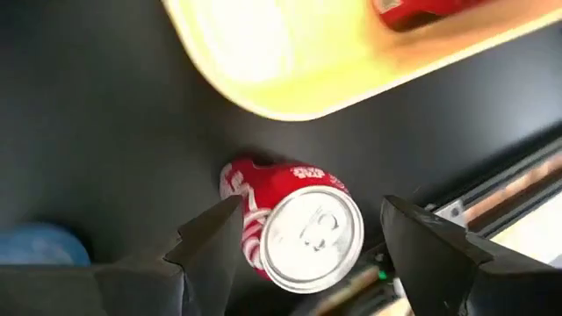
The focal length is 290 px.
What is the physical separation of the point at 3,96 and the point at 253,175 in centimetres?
17.3

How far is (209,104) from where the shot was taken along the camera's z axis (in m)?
0.23

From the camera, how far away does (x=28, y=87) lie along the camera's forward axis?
0.19m

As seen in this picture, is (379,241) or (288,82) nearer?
(288,82)

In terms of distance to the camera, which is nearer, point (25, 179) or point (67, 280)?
point (67, 280)

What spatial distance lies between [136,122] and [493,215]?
398 millimetres

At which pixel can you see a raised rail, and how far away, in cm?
[518,189], 35.6 cm

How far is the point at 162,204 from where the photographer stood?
0.23 meters

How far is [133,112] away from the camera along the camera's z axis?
212 millimetres

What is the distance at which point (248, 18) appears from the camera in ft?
0.73

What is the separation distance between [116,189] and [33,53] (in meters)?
0.10

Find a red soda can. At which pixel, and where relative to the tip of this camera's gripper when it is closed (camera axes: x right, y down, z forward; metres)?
[307,230], offset (0.002, 0.019, 0.043)

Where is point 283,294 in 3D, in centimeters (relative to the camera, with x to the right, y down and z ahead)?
(-0.1, 13.0, 27.5)

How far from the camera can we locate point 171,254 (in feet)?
0.21

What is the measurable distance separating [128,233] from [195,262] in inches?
7.63

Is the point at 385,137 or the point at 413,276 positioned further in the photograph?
the point at 385,137

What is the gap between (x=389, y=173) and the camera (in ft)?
0.97

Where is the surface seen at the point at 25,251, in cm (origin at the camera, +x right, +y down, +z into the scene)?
(-15.9, 5.6, 17.2)

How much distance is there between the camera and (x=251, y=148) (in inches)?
9.67
